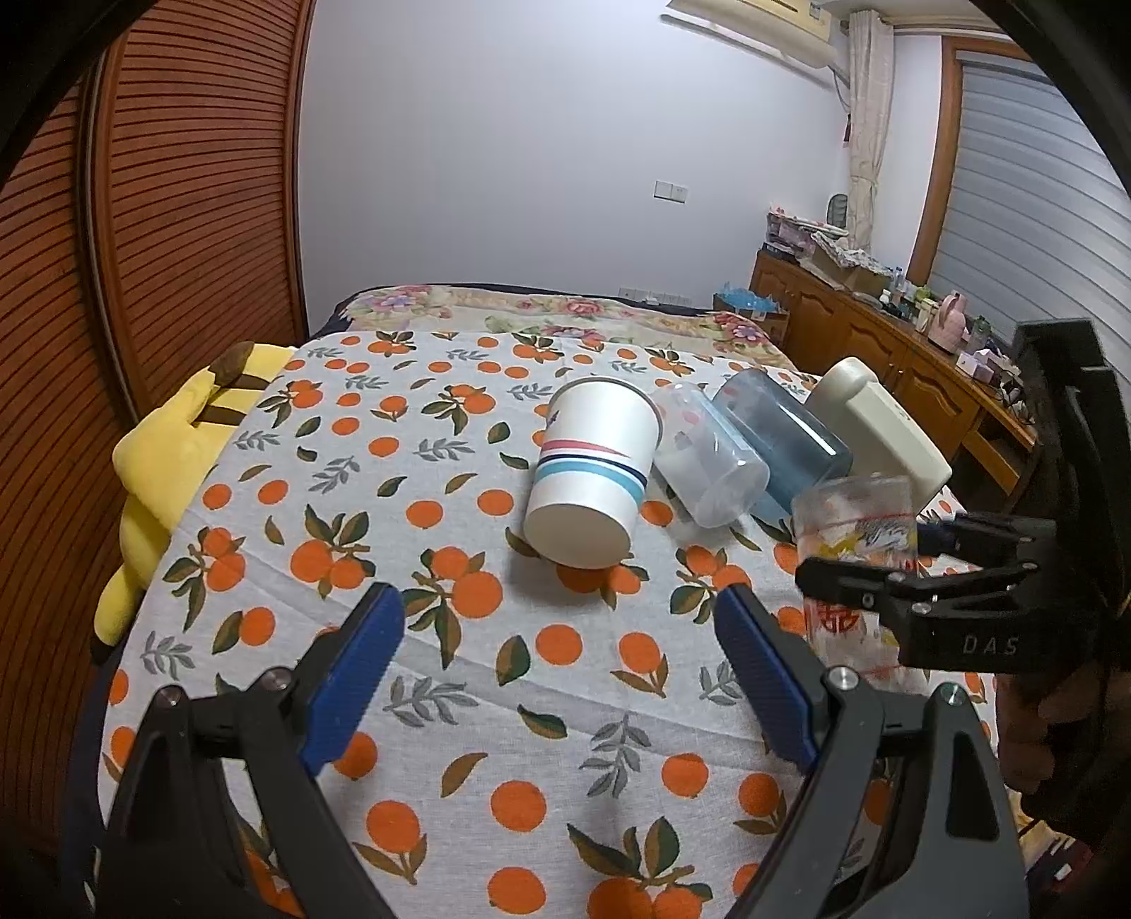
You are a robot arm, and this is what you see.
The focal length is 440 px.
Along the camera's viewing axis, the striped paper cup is 197 mm out.
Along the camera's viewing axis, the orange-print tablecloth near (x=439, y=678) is 163 mm out.
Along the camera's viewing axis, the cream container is 271 mm out.
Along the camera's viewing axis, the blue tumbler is 256 mm out.
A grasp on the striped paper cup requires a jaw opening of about 55 mm.
